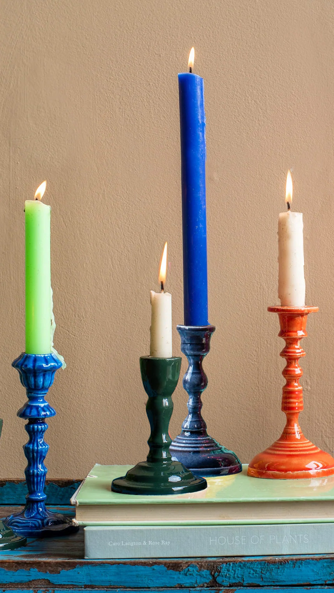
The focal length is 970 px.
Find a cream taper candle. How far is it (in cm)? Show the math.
Pixel: (290, 253)
Opposite edges: (289, 171), (292, 306)
Apparent span = sqrt((292 - 289)^2 + (306 - 171)^2) = 135 px
Real span ≈ 12.4 cm
Depth = focal length * real span / apparent span = 970 * 12.4 / 135 = 89.1 cm
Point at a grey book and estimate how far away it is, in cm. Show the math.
Pixel: (208, 541)
Opposite edges: (85, 543), (333, 539)
Apparent span = sqrt((333 - 85)^2 + (543 - 539)^2) = 248 px
Real span ≈ 19.9 cm
Depth = focal length * real span / apparent span = 970 * 19.9 / 248 = 77.8 cm
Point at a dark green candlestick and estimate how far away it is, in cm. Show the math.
Pixel: (160, 437)
Opposite edges: (157, 494), (161, 358)
Apparent span = sqrt((161 - 157)^2 + (494 - 358)^2) = 136 px
Real span ≈ 11.4 cm
Depth = focal length * real span / apparent span = 970 * 11.4 / 136 = 81.3 cm
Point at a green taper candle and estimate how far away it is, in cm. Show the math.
Pixel: (38, 275)
Opposite edges: (39, 186), (39, 353)
Apparent span = 353 - 186 = 167 px
Real span ≈ 14.8 cm
Depth = focal length * real span / apparent span = 970 * 14.8 / 167 = 86.0 cm
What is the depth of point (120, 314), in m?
1.039
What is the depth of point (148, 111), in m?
1.048
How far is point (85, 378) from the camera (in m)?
1.034
